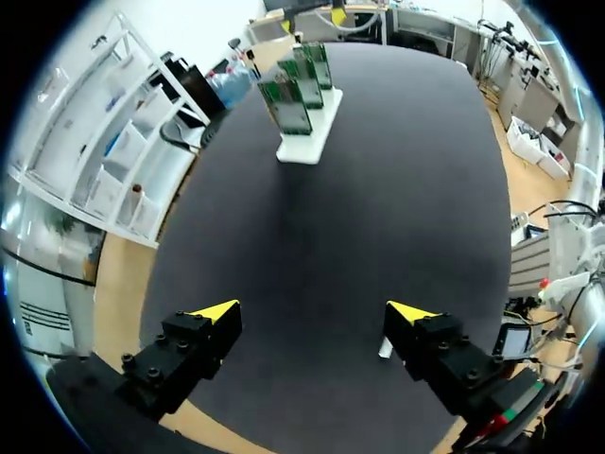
* **farther-by the surface at (x=162, y=175) vs the surface at (x=406, y=82):** 996 mm
* **viewer distance to the surface at (x=192, y=247):** 333 mm
* **depth to the surface at (x=191, y=196):** 377 mm
* **the surface at (x=248, y=323) vs the optical module seen at (x=385, y=351) nearer camera:** The optical module seen at (x=385, y=351)
* **range to the surface at (x=294, y=312):** 260 mm
* **depth to the surface at (x=363, y=394):** 200 mm
